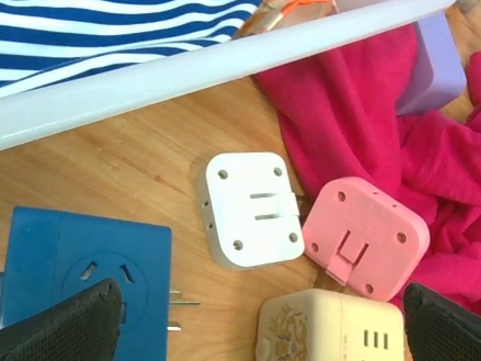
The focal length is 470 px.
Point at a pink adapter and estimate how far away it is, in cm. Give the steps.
Position in the image: (364, 237)
Edge pixels: (313, 205), (412, 270)
Span in pixels = sqrt((412 - 313)^2 + (270 - 205)^2) = 118 px
True span: about 6.5 cm
Depth = focal length * true span / span in pixels = 470 * 6.5 / 118 = 25.9 cm
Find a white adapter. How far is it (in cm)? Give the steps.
Position in the image: (254, 209)
Edge pixels: (242, 153), (258, 266)
Span in pixels = sqrt((258 - 242)^2 + (266 - 153)^2) = 114 px
True span: about 6.5 cm
Depth = focal length * true span / span in pixels = 470 * 6.5 / 114 = 26.8 cm
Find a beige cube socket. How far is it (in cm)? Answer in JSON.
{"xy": [331, 354], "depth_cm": 21.4}
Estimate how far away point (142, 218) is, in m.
0.247
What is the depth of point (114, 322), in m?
0.147
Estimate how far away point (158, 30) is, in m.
0.210
